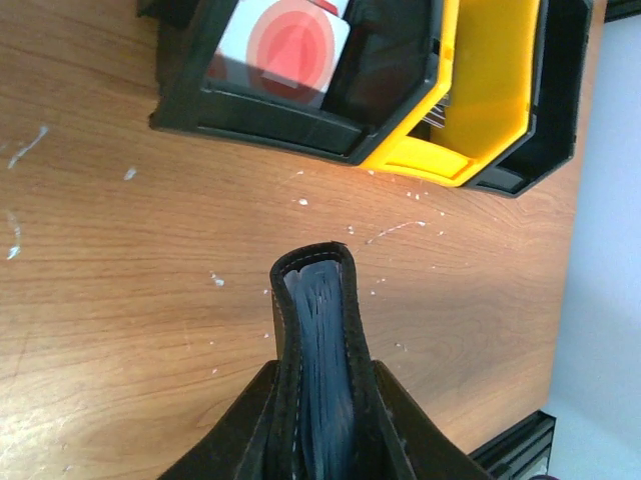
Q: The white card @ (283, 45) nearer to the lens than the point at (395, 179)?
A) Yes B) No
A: A
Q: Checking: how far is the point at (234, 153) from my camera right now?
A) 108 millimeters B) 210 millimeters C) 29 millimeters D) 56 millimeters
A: B
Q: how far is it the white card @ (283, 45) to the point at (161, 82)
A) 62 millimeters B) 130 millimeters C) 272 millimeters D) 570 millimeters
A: A
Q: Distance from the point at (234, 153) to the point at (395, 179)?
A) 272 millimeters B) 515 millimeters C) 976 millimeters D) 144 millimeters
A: D
